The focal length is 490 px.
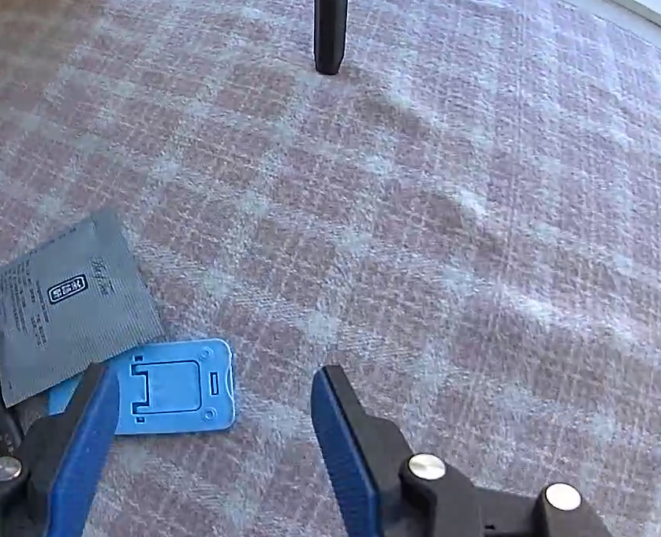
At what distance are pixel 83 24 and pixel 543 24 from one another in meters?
0.304

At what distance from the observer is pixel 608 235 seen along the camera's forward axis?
0.705 ft

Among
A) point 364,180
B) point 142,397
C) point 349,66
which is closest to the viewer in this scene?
point 142,397

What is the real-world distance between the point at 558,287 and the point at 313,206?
118 mm

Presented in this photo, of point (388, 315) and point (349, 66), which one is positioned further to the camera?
point (349, 66)

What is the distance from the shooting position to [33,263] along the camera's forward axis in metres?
0.189

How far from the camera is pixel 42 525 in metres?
0.058

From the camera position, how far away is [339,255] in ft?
0.666

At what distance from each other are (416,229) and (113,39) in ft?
0.689

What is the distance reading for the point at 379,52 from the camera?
250 millimetres

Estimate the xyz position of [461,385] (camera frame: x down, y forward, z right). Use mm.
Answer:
(46, 185, 53)

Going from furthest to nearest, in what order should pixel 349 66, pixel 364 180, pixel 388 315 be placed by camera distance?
pixel 349 66 > pixel 364 180 > pixel 388 315

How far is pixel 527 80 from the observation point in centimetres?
25.0

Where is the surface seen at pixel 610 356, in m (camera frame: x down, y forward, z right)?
(0.039, 0.192, 0.130)

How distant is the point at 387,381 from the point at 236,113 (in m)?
0.145

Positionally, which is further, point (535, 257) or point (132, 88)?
point (132, 88)

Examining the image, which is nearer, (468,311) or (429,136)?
(468,311)

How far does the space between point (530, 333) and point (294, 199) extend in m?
0.118

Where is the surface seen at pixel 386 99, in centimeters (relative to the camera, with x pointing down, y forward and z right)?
(-8.3, 23.3, 3.1)

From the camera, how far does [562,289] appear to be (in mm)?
203

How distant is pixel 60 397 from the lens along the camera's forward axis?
16.4 cm

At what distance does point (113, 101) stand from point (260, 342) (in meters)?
0.153

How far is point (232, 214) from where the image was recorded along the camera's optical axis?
8.17 inches
